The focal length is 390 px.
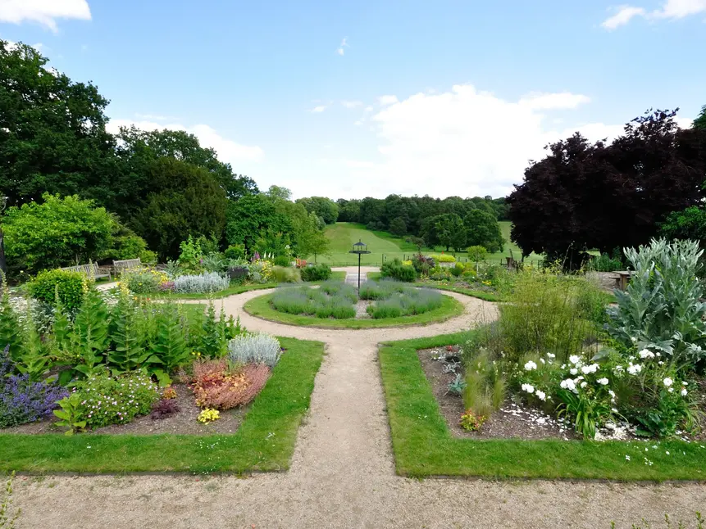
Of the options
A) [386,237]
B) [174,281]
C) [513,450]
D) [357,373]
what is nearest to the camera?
[513,450]

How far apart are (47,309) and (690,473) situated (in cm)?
1055

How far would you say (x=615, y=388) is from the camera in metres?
4.91

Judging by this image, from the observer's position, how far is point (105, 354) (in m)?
5.78

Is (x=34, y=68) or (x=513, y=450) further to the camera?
(x=34, y=68)

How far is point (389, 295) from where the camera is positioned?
1269 centimetres

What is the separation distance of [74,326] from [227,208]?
20.7 m

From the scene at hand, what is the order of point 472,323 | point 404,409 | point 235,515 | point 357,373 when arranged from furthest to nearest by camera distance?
point 472,323, point 357,373, point 404,409, point 235,515

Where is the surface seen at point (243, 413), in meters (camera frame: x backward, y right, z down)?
(-5.13, -1.42, 1.94)

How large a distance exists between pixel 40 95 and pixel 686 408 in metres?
29.6

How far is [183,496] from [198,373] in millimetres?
2280

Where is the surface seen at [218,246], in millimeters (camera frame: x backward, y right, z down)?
(-25262, -8527, -1173)

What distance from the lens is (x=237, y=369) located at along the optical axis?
5807 millimetres

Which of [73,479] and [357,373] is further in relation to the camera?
[357,373]

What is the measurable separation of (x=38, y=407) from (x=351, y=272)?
58.0ft

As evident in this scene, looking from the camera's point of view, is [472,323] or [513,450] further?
[472,323]

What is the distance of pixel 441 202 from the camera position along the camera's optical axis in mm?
58975

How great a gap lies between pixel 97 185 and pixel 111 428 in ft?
77.0

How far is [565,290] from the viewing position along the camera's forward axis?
625 cm

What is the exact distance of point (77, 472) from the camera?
391 centimetres

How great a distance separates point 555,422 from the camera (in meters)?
4.77

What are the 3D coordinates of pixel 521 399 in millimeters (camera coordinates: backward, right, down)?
(-5317, 2340, 1862)

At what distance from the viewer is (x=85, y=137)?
23828 mm
